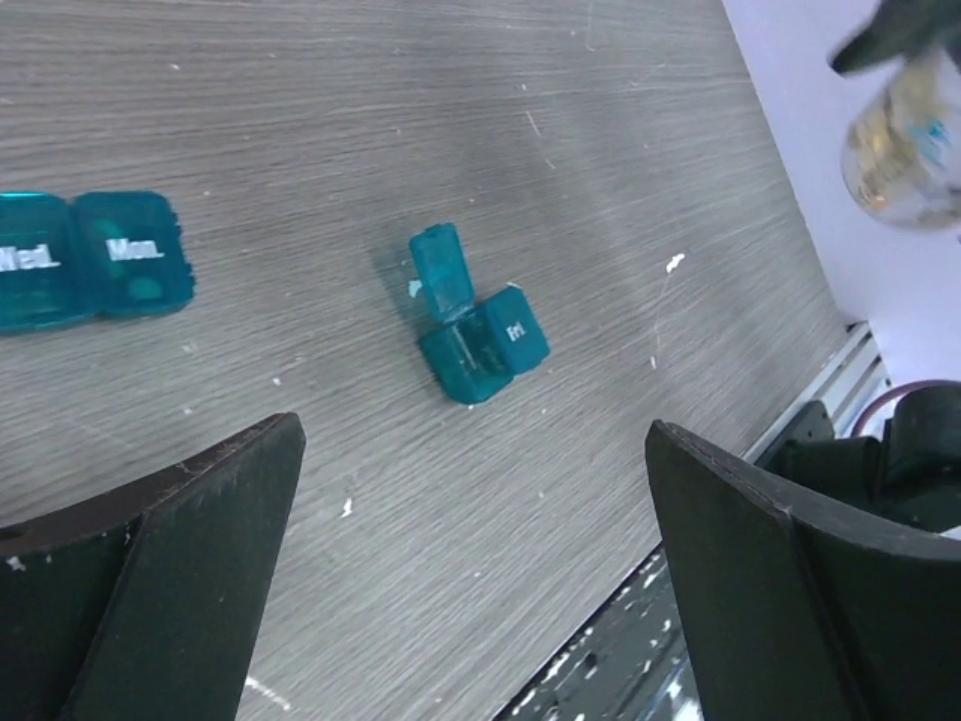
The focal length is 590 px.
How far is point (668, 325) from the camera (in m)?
0.413
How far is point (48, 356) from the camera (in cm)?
18.6
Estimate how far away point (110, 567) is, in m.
0.072
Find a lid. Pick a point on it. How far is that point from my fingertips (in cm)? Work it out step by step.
Where the fingertips would meet: pixel (472, 430), depth ≈ 14.9 cm
Lid: pixel (436, 248), depth ≈ 25.4 cm
Ahead = object depth - fingertip depth = 25.4 - 14.9 = 10.5 cm
Right of the fingertips ≈ -1.7 cm
Down from the fingertips ≈ -6.6 cm
Distance = sqrt(ahead^2 + right^2 + down^2) = sqrt(10.5^2 + (-1.7)^2 + (-6.6)^2) = 12.5 cm
